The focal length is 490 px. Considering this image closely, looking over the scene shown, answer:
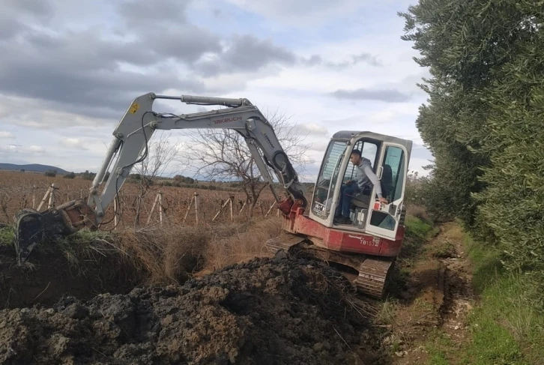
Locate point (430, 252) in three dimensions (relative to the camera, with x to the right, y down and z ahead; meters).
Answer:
(5.05, 2.22, 15.49)

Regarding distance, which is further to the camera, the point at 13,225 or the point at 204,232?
the point at 204,232

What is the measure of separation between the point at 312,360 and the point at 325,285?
8.23 ft

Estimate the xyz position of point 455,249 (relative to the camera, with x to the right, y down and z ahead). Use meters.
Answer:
(6.02, 2.19, 15.99)

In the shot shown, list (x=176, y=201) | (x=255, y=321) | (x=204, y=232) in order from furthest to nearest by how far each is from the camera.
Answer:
(x=176, y=201), (x=204, y=232), (x=255, y=321)

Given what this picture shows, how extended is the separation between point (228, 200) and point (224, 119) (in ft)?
29.1

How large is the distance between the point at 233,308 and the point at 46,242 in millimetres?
3921

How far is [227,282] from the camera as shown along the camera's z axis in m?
6.52

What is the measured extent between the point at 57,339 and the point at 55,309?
916 mm

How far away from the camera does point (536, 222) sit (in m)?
6.15

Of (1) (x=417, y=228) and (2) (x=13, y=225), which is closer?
(2) (x=13, y=225)

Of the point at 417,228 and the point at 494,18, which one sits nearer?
the point at 494,18

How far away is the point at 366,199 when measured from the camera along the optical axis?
8867mm

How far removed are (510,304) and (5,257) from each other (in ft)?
26.7

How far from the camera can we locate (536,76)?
281 inches

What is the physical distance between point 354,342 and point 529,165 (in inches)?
131

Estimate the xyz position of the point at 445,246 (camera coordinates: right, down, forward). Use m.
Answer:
(5.76, 2.14, 16.17)

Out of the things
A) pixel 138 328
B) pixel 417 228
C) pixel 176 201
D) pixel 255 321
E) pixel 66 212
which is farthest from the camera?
pixel 417 228

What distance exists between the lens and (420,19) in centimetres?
975

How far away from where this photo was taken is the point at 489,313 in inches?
317

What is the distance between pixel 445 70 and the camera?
9430 mm

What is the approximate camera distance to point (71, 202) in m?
7.31

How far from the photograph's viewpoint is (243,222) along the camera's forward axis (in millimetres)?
15883
